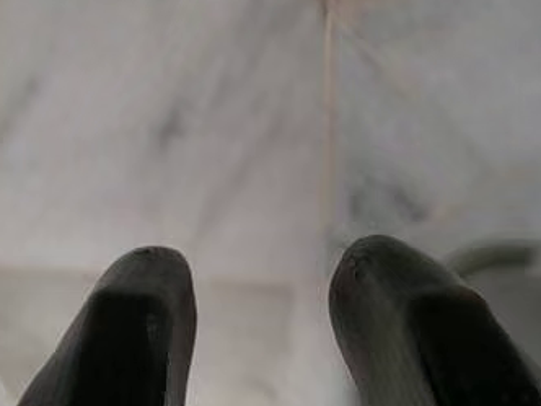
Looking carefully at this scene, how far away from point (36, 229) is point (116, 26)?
229 mm

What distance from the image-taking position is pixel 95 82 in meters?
0.69

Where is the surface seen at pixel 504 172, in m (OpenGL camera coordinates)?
(0.221, 0.029, -0.650)

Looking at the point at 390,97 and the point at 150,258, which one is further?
the point at 390,97

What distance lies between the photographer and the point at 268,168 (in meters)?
0.67

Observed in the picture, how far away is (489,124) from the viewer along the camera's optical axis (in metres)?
0.65

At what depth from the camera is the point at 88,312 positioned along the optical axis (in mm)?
74

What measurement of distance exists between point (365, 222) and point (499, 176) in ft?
0.43

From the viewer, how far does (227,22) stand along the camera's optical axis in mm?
677

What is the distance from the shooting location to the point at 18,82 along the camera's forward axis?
0.71 m

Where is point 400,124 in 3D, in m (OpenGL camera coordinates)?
(0.125, 0.075, -0.659)

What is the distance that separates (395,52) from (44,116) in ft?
1.20

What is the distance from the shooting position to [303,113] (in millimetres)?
667

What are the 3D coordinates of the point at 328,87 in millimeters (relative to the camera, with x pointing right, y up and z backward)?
(56, 114, -666)

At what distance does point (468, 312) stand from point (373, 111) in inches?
23.68

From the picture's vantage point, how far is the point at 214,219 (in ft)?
2.20

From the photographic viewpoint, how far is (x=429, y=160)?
0.66 meters

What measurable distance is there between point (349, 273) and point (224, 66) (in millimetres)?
599

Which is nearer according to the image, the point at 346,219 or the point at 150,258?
the point at 150,258

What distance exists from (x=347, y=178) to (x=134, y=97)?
0.23 metres
